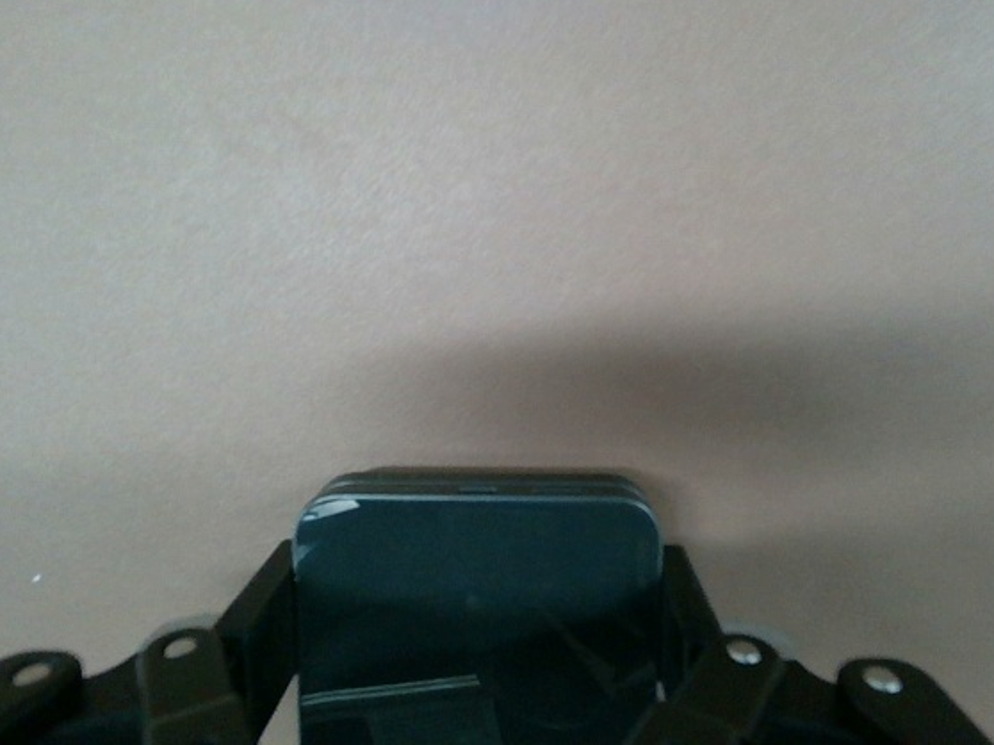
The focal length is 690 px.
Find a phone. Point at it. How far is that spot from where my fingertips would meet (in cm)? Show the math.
Where the fingertips would meet: at (488, 571), depth ≈ 16.4 cm
Phone: at (480, 606), depth ≈ 13.8 cm
Ahead = object depth - fingertip depth = 13.8 - 16.4 = -2.6 cm
Right of the fingertips ≈ 0.0 cm
Down from the fingertips ≈ -0.2 cm
Straight-line distance = √(ahead² + right² + down²) = √((-2.6)² + 0.0² + (-0.2)²) = 2.6 cm
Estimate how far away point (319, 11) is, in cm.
15.5
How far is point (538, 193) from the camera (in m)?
0.15
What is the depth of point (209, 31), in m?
0.16
